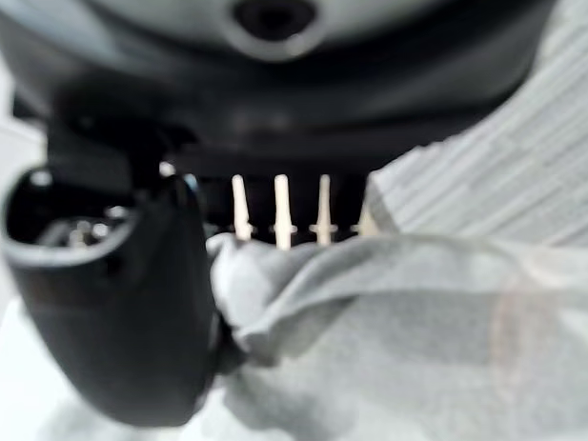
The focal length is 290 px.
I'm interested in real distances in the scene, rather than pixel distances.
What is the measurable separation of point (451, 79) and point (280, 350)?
0.102m

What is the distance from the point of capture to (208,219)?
0.122 metres

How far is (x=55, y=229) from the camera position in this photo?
6.7 cm

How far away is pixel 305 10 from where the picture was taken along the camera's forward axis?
0.044m

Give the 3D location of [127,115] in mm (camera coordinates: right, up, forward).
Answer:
(-32, 20, 57)

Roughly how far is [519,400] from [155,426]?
13.1 centimetres

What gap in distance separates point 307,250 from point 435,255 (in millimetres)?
56

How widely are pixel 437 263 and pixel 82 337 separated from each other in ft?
0.412

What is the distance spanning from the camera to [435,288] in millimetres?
121

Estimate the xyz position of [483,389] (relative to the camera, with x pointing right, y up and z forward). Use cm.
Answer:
(7.1, -6.4, 10.6)

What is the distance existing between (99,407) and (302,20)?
11.5 centimetres

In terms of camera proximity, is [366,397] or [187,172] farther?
[366,397]

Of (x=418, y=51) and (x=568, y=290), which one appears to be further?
(x=568, y=290)

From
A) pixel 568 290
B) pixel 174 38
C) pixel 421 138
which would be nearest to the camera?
pixel 174 38

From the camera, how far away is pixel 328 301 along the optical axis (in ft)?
0.376

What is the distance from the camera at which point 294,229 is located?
0.431ft

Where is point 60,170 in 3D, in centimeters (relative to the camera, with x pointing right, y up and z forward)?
(-5.0, 1.1, 6.3)

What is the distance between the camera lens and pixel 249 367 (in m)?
0.110

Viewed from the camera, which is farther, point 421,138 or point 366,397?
point 366,397

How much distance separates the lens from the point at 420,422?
10.4 cm

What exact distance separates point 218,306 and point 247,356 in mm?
22

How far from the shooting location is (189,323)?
84 millimetres

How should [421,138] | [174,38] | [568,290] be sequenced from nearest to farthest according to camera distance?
[174,38]
[421,138]
[568,290]
